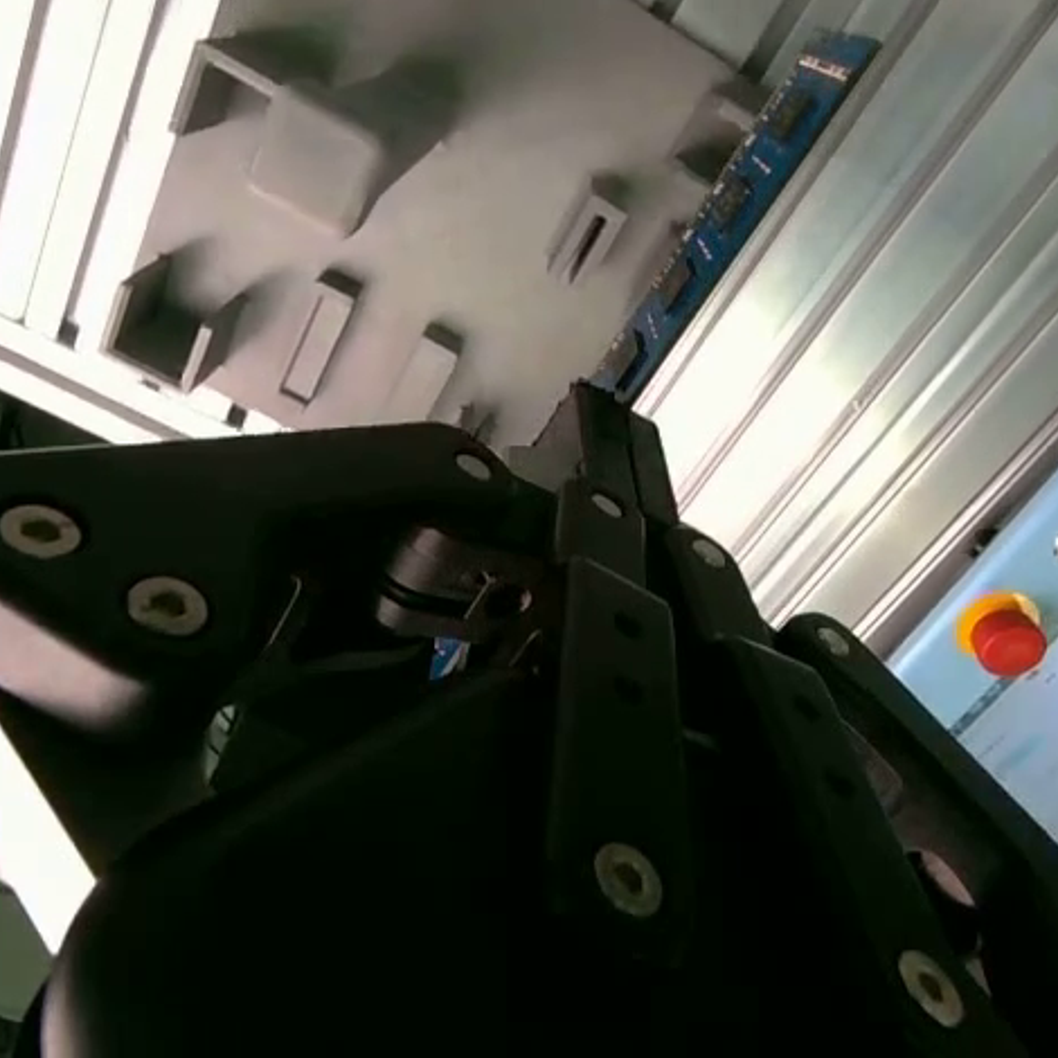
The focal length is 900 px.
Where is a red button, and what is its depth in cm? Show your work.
Pixel: (1009, 642)
Endpoints: (978, 658), (1038, 628)
Size in the image = sqrt((1038 - 978)^2 + (658 - 628)^2) = 67 px
Real size ≈ 2.7 cm
Depth = focal length * real size / size in the image = 900 * 2.7 / 67 = 36.3 cm
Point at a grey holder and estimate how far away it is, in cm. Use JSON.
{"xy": [160, 338], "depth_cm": 36.6}
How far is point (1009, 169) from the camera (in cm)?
33.9
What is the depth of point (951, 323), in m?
0.370
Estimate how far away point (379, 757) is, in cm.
7.5
